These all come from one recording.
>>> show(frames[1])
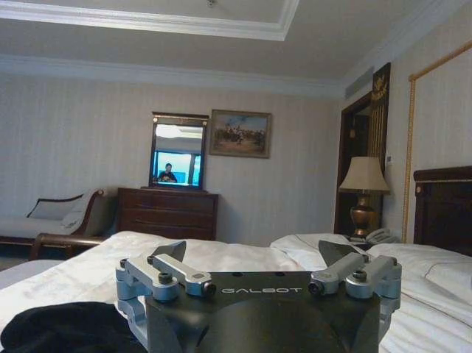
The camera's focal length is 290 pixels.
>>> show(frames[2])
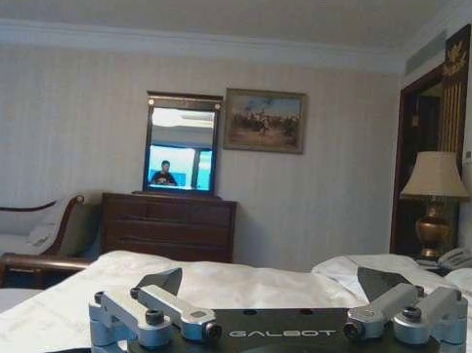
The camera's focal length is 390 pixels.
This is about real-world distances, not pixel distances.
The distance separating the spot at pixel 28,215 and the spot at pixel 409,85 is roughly 3.8 m.
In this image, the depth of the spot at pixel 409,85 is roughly 3.6 m.
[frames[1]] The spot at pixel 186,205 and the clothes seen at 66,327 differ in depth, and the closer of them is the clothes seen at 66,327.
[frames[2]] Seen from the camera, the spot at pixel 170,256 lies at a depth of 3.3 m.
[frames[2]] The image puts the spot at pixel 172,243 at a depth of 3.3 m.
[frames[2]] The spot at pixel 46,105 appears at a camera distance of 3.8 m.
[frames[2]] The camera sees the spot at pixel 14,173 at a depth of 3.8 m.
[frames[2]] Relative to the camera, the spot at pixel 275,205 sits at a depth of 3.8 m.
